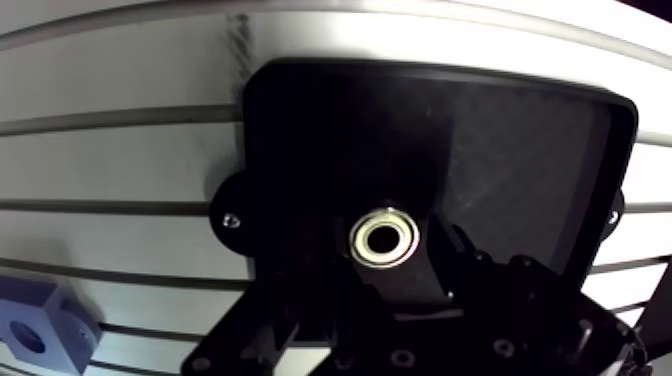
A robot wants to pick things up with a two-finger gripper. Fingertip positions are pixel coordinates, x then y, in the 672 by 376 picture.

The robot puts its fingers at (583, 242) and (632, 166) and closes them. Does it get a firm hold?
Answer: No

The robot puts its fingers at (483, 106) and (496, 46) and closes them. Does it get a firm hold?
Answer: Yes

